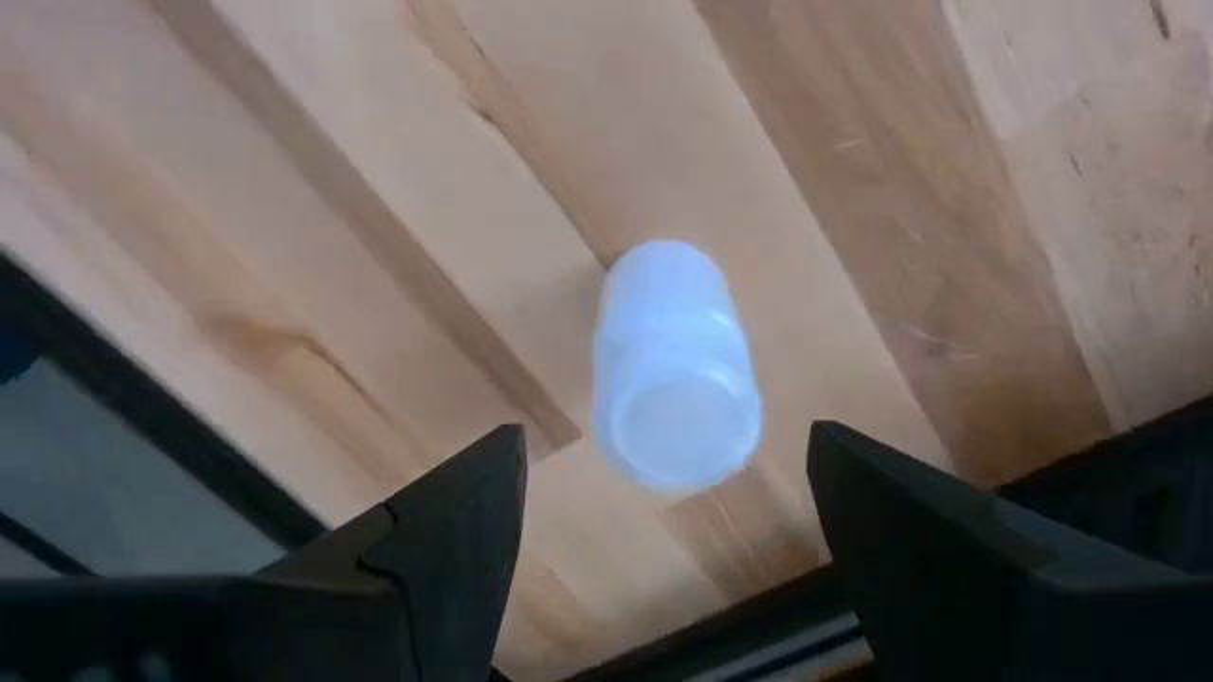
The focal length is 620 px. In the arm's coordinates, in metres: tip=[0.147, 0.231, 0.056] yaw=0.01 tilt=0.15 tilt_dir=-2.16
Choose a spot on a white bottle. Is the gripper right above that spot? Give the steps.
White bottle: pixel (675, 370)
Spot straight below the gripper: (677, 444)
Error right in the image: about -0.001 m
Error up in the image: about 0.014 m
Image right, in the arm's axes = (cos(yaw), sin(yaw)) = (cos(0.01), sin(0.01)) = (1.000, 0.010)
Image up, in the arm's axes = (-sin(yaw), cos(yaw)) = (-0.010, 1.000)
Move = error right * image right + error up * image up = -0.001 * (1.000, 0.010) + 0.014 * (-0.010, 1.000) = (-0.001, 0.014) m
New position = tip + move = (0.147, 0.231) + (-0.001, 0.014) = (0.146, 0.245) m
Length of the move = sqrt((-0.001)^2 + 0.014^2) = 0.014 m
Lined up (within 0.02 m)? 0.014 < 0.02, so yes
